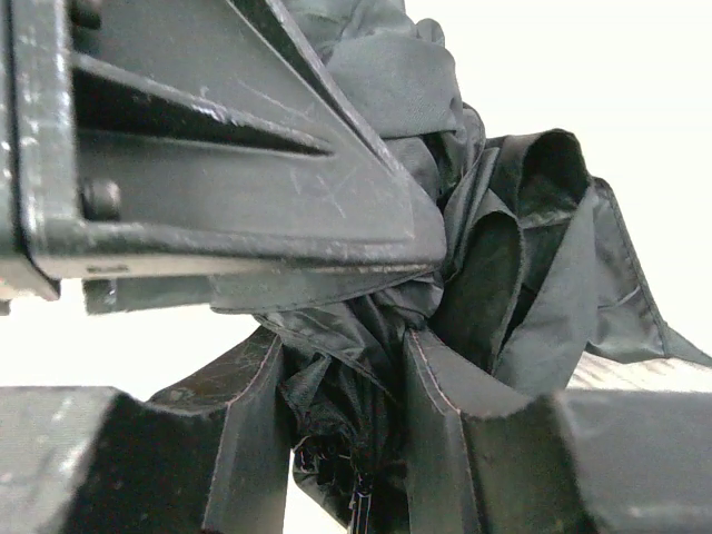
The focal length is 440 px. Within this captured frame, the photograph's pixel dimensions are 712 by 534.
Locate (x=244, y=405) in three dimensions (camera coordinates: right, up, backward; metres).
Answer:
(-0.019, -0.023, -0.071)

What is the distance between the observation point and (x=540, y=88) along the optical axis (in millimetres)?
178

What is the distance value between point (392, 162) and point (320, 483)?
0.09 metres

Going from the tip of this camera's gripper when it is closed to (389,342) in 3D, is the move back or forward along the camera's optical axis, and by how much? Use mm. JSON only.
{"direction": "back", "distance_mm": 31}

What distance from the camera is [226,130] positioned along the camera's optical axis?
0.08m

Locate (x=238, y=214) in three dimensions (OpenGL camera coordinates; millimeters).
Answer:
(-23, 10, -84)

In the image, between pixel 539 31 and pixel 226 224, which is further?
pixel 539 31

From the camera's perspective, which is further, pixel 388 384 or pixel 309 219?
pixel 388 384

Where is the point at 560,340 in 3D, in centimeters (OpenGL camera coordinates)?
(6.1, -2.3, -13.2)

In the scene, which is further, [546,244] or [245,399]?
[546,244]

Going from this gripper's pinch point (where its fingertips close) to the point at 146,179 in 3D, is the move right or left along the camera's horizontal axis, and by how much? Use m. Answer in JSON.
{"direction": "left", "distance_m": 0.033}

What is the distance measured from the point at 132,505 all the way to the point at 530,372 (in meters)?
0.11

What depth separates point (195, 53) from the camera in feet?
0.26

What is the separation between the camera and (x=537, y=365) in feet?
0.42

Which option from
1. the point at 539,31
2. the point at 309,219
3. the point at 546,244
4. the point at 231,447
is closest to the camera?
the point at 231,447

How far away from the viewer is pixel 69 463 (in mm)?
34

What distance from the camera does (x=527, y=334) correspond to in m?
0.13

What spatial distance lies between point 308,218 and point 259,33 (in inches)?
1.55

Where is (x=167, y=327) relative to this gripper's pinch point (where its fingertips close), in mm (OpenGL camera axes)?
(-82, -9, -43)

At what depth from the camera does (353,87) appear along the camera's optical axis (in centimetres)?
11.6

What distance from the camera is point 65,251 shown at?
0.187 feet

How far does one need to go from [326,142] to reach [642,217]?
4.78 inches

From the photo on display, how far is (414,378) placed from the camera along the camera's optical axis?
10.2 cm

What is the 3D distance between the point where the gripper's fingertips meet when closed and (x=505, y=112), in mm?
107

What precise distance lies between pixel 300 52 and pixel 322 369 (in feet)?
0.24

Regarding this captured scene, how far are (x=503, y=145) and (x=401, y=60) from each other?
4.0 centimetres

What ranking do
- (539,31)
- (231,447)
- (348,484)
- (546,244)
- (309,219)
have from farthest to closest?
(539,31) → (546,244) → (348,484) → (309,219) → (231,447)
